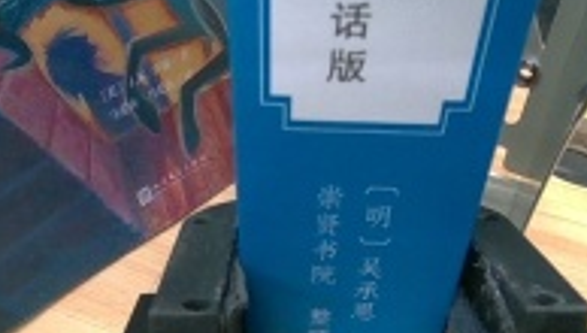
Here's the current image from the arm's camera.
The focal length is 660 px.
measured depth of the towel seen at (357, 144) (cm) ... no towel in view
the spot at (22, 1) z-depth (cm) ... 17
